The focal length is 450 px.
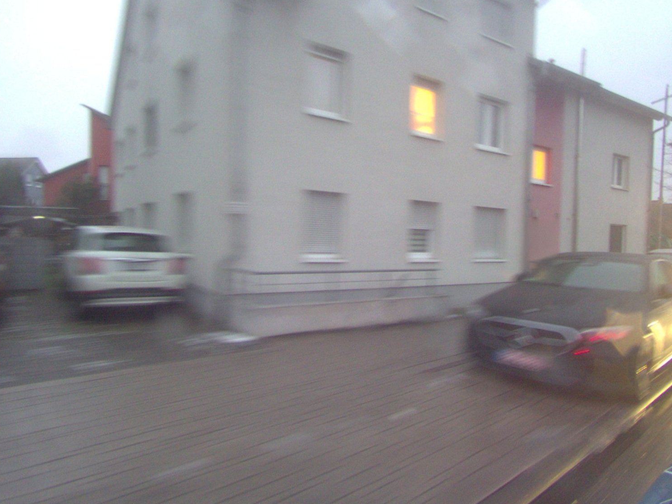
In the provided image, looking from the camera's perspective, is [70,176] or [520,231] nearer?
[520,231]

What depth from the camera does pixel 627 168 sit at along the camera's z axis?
61.9ft

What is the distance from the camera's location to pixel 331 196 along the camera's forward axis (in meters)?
9.01

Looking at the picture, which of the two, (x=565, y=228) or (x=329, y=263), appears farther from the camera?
(x=565, y=228)

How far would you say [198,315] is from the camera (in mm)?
8289

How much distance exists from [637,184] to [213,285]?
18698 mm

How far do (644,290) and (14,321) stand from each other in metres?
8.99

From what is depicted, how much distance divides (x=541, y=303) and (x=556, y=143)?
1073 centimetres

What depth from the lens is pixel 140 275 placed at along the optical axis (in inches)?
291

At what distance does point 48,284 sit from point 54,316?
441 cm

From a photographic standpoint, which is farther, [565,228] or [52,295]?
[565,228]

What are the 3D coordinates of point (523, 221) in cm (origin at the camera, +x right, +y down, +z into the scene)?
(506, -81, 1232)

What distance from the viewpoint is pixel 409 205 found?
32.7 ft

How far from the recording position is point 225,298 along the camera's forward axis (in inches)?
295

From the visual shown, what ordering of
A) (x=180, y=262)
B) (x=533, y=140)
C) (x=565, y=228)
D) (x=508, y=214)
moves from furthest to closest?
(x=565, y=228) → (x=533, y=140) → (x=508, y=214) → (x=180, y=262)

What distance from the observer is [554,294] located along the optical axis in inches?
205

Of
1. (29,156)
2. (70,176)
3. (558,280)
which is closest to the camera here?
(558,280)

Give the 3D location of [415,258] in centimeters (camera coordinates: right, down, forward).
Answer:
(177, 14, 1009)

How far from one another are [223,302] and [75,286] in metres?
2.28

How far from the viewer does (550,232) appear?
14.2 meters

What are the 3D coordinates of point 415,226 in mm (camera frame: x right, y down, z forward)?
(1800, -574, 10302)

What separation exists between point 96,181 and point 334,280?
87.3ft

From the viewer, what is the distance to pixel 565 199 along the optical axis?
52.7ft
